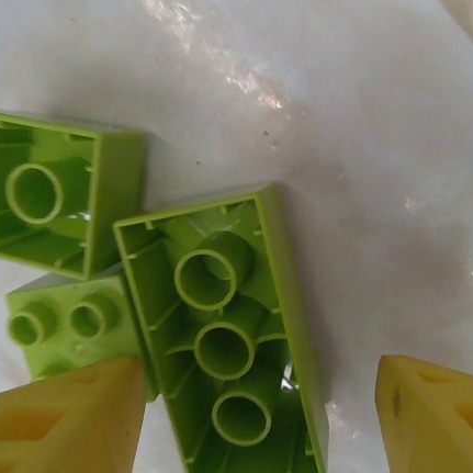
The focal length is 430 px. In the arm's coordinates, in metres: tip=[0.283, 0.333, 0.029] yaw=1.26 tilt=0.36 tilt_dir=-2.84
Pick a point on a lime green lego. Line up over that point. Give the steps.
Lime green lego: at (210, 269)
Spot straight below the gripper: (261, 377)
Gap right in the image ≈ -0.013 m
Gap up in the image ≈ 0.022 m
Image right, in the arm's axes = (cos(yaw), sin(yaw)) = (cos(1.26), sin(1.26)) = (0.306, 0.952)
Image up, in the arm's axes = (-sin(yaw), cos(yaw)) = (-0.952, 0.306)
Move = gap right × image right + gap up × image up = -0.013 × (0.306, 0.952) + 0.022 × (-0.952, 0.306) = (-0.025, -0.006) m
New position = tip + move = (0.283, 0.333) + (-0.025, -0.006) = (0.258, 0.327) m
Distance to move = √((-0.025)² + (-0.006)²) = 0.026 m
Lined up before the move (within 0.02 m)? 0.026 ≥ 0.02, so no
